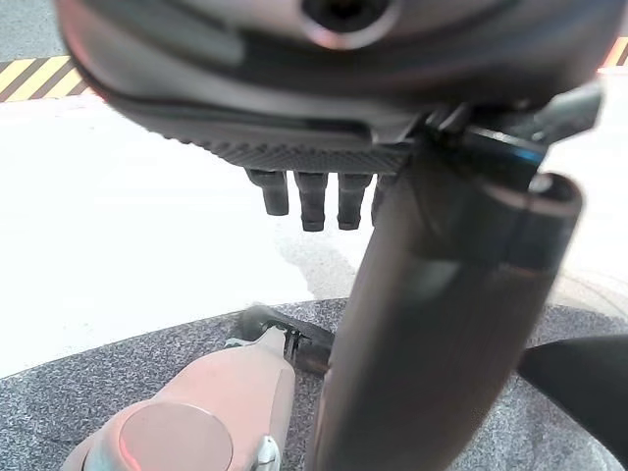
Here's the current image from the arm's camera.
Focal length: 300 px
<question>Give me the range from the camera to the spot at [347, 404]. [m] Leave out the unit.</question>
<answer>0.071</answer>
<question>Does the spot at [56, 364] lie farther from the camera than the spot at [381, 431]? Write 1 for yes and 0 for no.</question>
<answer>1</answer>
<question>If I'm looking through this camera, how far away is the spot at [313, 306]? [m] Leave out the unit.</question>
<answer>0.498</answer>
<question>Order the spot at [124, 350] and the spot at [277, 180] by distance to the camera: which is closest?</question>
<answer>spot at [277, 180]</answer>
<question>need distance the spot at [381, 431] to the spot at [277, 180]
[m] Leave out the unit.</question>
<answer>0.153</answer>
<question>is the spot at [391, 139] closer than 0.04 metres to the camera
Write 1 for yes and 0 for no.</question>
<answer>0</answer>
